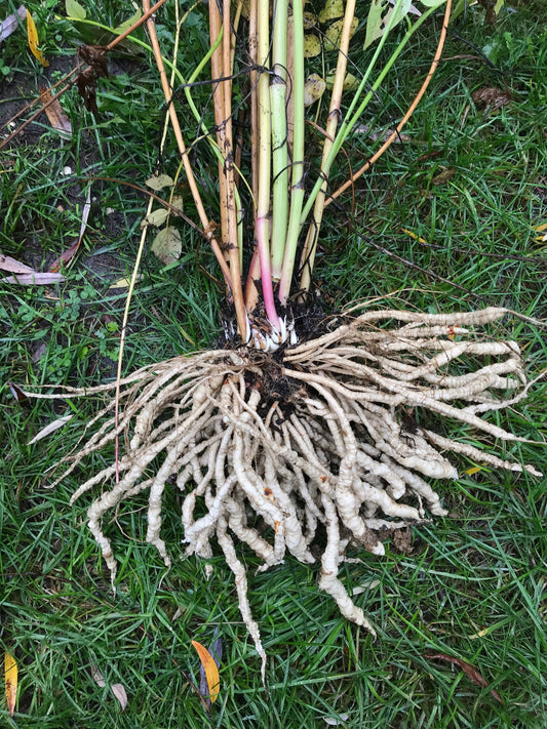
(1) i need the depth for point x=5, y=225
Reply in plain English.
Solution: The camera is 595 mm from point x=5, y=225.
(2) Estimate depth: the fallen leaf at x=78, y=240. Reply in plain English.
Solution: 600 mm or so.
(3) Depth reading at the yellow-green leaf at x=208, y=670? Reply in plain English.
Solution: 527 mm, roughly.
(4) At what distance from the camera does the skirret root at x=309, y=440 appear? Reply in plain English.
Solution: About 495 mm.
